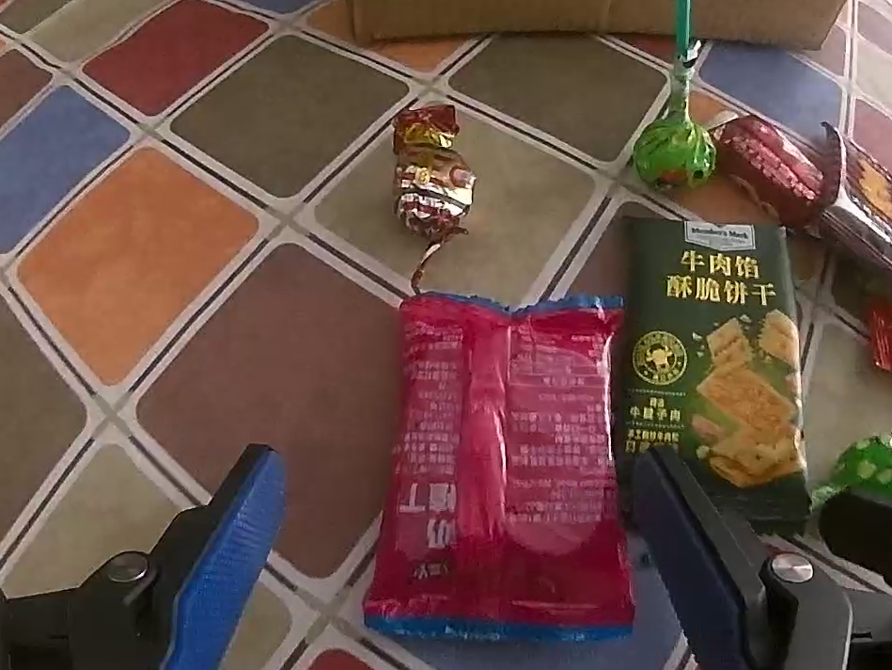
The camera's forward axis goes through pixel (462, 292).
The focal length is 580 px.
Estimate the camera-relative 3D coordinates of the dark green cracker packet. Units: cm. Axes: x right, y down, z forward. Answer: 6.2, 0.9, 13.1
